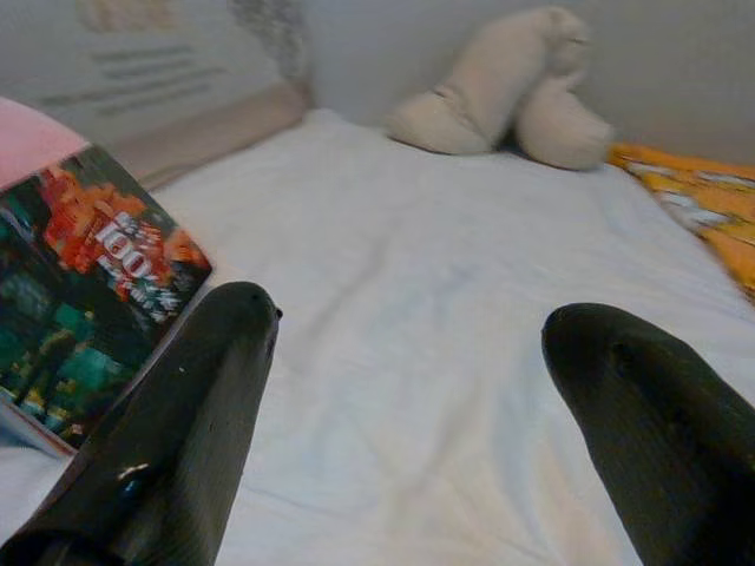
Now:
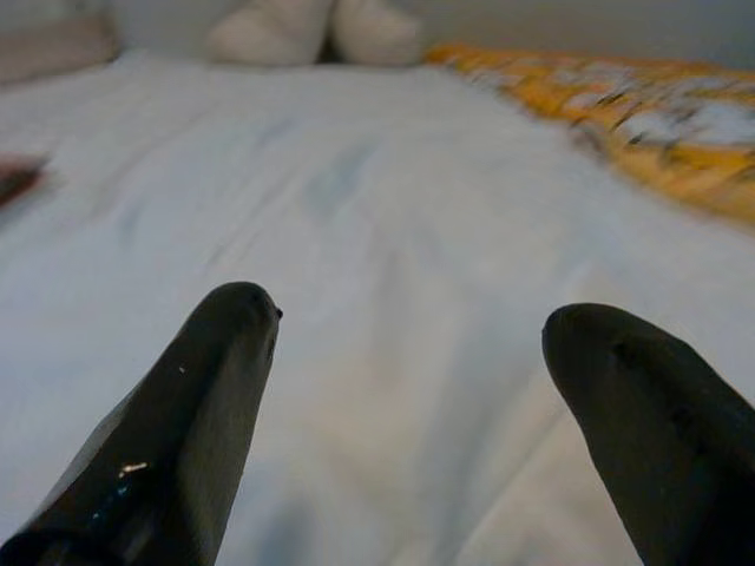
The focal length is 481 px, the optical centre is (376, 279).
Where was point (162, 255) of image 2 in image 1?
[357, 502]
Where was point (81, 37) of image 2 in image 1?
[284, 100]
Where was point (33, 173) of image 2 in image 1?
hidden
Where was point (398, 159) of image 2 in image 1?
hidden
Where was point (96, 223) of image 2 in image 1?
[298, 427]
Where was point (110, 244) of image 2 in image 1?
[311, 469]
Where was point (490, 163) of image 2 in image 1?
hidden
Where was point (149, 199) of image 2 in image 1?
[344, 394]
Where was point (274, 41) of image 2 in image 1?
[455, 129]
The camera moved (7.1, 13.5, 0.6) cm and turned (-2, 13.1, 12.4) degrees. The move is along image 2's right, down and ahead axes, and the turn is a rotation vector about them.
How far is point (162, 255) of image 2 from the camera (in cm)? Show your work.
Match in image 1: (357, 502)
Lens distortion: small
Without the rotation = (357, 502) rotated by (2, -13.1, -12.4) degrees = (294, 498)
Shift in y = 498 − 255 = 243 px
Pixels from centre = 498 − 279 = 219 px
Depth = (focal length × move down − pixels from centre × move ahead) ÷ shift = (481 × 13.5 − 219 × 0.6) ÷ 243 = (6493.5 − 131.4) ÷ 243 = 6362.1 ÷ 243 = 26.2 cm
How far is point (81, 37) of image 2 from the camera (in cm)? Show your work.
Match in image 1: (284, 100)
Lens distortion: small
Without the rotation = (284, 100) rotated by (2, -13.1, -12.4) degrees = (118, 104)
Shift in y = 104 − 37 = 67 px
Pixels from centre = 104 − 279 = -175 px
Depth = (focal length × move down − pixels from centre × move ahead) ÷ shift = (481 × 13.5 − (-175) × 0.6) ÷ 67 = (6493.5 − (-105)) ÷ 67 = 6598.5 ÷ 67 = 98.5 cm
